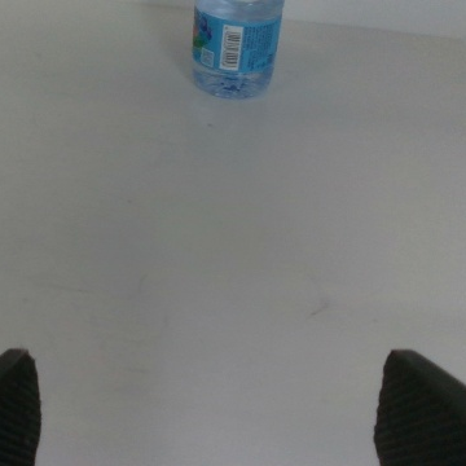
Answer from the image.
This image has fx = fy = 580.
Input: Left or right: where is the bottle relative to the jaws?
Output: right
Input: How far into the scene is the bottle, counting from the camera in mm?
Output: 436 mm
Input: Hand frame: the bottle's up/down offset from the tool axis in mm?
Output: up: 63 mm
